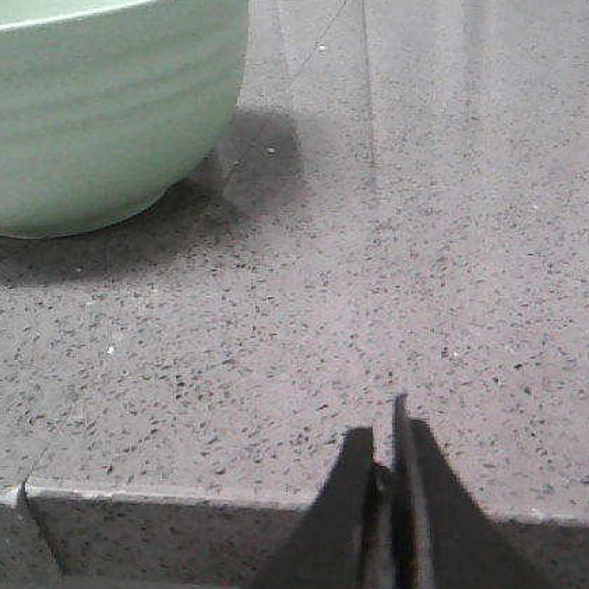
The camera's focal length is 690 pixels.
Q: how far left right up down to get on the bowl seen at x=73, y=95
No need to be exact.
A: Left by 4 in and up by 2 in
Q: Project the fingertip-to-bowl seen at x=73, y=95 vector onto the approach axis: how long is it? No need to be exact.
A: 5 in
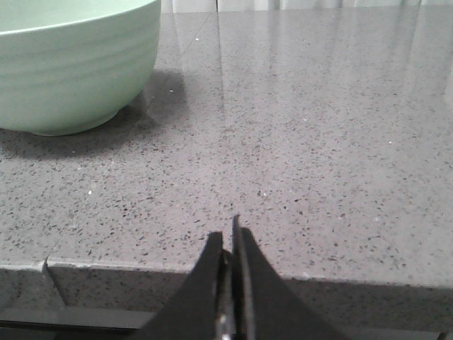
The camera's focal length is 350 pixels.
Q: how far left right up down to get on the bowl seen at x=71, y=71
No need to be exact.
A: Left by 4 in and up by 2 in
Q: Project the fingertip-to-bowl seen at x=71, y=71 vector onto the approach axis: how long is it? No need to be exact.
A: 5 in
